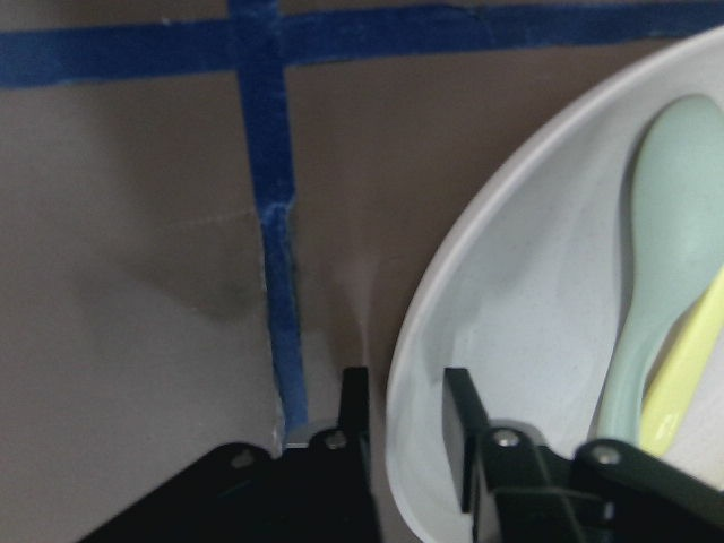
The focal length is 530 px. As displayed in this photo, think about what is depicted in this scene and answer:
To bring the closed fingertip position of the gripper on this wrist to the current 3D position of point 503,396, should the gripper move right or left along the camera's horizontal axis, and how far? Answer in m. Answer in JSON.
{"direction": "right", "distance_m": 0.034}

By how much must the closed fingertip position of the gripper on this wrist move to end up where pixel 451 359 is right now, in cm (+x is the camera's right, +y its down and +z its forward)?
(1.3, -1.1, 0.4)

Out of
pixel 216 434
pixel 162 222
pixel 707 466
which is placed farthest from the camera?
pixel 707 466

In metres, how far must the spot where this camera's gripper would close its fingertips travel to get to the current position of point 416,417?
0.010

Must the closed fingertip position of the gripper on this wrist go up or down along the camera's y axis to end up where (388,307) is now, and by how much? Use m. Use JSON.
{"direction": "up", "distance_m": 0.028}

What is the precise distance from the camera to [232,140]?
11.9cm

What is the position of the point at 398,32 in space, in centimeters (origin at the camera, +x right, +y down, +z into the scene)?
(0.6, -5.3, 11.9)

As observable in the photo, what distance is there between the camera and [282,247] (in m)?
0.136

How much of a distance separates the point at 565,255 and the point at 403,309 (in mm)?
51

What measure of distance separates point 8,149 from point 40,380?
0.195ft

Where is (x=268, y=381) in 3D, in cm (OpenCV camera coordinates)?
(-3.0, 3.3, 15.6)

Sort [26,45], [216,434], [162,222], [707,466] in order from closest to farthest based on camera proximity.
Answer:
[26,45]
[162,222]
[216,434]
[707,466]

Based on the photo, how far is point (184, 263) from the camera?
0.130 metres

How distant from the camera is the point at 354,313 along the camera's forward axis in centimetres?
15.3

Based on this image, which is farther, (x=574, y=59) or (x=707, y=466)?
(x=707, y=466)

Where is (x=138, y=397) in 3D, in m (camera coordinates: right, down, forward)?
(-0.063, 0.035, 0.144)

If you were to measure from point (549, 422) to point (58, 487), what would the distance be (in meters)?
0.164

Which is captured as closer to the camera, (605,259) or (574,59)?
(574,59)

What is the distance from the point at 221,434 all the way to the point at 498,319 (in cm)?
9.1

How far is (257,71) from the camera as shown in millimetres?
114

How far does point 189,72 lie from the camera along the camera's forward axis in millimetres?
110

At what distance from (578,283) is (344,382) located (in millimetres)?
80

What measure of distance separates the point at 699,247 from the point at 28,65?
0.171m

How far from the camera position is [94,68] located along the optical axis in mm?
104

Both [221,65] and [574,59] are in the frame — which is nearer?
[221,65]

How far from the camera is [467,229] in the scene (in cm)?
14.2

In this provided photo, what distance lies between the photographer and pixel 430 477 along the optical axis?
179 millimetres
